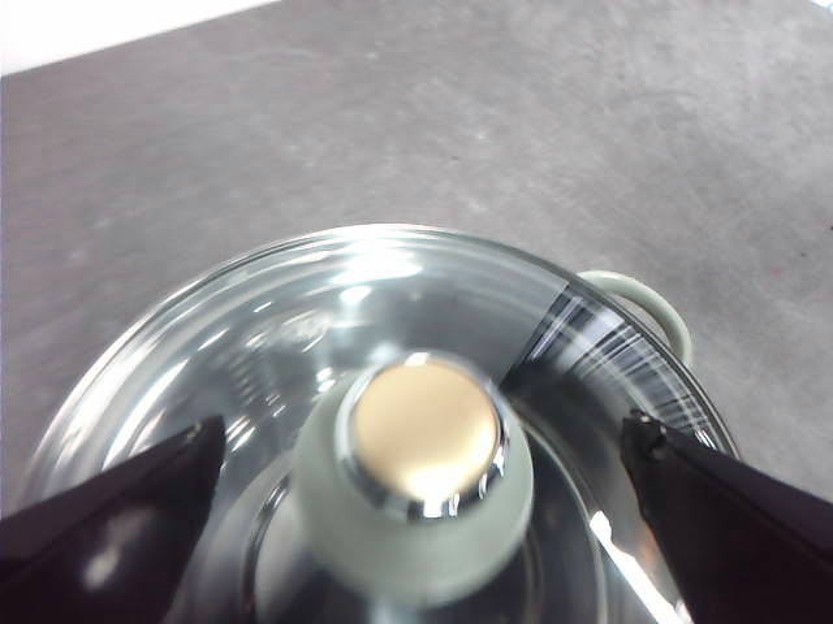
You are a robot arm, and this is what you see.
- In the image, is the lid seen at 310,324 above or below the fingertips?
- In the image, the lid seen at 310,324 is above the fingertips.
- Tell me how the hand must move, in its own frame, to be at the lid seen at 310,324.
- Go 5.1 cm to the left, 2.5 cm down and 12.9 cm forward.
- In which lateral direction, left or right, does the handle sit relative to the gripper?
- Easy: right.
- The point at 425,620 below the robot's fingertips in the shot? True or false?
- True.
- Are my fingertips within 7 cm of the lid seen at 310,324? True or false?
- False
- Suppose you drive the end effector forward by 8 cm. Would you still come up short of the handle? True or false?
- True
